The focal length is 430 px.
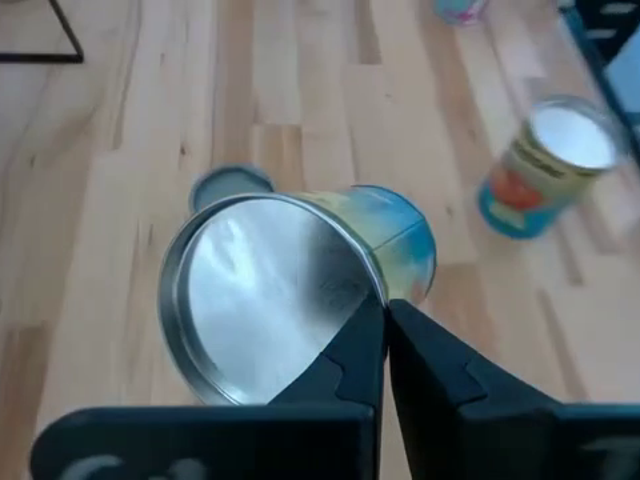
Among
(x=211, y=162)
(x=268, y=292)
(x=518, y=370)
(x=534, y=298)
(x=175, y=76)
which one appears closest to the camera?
(x=268, y=292)

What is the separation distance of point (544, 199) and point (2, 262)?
0.40 meters

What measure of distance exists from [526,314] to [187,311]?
0.28 m

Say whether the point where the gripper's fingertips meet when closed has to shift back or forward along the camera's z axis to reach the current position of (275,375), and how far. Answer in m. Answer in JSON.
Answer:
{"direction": "forward", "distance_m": 0.021}

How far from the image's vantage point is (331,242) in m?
0.12

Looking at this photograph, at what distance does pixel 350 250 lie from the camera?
0.393ft

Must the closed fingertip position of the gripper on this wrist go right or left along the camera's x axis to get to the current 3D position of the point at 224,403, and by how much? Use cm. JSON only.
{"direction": "left", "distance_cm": 4.4}

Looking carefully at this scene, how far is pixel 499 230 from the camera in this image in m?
0.36

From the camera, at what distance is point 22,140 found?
14.67 inches

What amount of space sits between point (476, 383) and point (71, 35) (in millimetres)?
464

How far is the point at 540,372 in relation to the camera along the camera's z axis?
0.31 m

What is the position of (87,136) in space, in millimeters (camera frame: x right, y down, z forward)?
(-199, -88, 380)

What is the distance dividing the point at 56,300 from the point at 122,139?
147 millimetres

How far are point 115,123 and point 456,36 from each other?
368mm

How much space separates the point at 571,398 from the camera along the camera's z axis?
0.30 m

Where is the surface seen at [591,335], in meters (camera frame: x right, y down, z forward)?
(0.213, 0.075, 0.324)

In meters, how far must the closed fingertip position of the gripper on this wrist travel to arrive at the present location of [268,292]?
0.04

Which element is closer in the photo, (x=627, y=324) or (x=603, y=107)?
(x=627, y=324)

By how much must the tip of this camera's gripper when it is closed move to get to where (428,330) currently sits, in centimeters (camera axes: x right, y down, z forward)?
(0.5, -0.2, -2.3)

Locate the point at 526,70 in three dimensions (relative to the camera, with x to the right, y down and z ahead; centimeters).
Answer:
(22.7, -18.7, 46.3)

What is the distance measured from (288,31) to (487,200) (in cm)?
27.8

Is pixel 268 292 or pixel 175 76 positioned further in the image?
pixel 175 76

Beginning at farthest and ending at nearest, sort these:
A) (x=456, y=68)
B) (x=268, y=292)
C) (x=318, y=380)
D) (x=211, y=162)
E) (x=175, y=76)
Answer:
1. (x=456, y=68)
2. (x=175, y=76)
3. (x=211, y=162)
4. (x=268, y=292)
5. (x=318, y=380)

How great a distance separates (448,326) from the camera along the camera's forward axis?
321mm

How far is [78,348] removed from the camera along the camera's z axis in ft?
0.98

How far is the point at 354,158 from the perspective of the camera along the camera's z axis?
0.39m

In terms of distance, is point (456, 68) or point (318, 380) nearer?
point (318, 380)
